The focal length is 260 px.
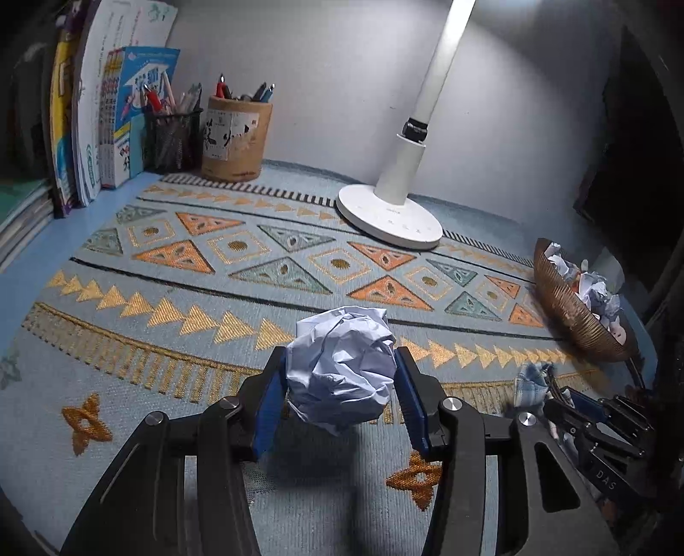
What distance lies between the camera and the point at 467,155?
39.4cm

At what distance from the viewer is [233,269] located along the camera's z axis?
0.692 feet

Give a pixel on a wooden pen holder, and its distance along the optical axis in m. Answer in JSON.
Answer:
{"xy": [235, 141], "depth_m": 0.294}

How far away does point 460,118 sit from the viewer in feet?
1.146

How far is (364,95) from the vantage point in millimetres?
334

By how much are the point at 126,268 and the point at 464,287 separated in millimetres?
354

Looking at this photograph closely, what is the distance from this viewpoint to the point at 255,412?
71 millimetres

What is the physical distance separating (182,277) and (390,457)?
0.200 meters

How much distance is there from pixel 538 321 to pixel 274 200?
396 millimetres

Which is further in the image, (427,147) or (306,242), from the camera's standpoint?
(427,147)

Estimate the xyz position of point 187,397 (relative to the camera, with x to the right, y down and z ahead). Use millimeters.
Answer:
(-87, 64, 123)

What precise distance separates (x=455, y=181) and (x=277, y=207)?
0.332m

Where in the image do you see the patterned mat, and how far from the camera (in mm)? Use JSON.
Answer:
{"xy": [257, 257], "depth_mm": 231}

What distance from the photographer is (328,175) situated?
0.424m

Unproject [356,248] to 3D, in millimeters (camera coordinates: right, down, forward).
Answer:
(19, -41, 285)

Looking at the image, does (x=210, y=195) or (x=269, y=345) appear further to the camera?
(x=210, y=195)

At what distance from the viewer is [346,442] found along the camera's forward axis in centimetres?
13.1

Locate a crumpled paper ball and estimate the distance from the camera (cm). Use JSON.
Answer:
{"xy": [342, 368], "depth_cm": 9.2}

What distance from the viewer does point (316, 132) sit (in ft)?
1.231
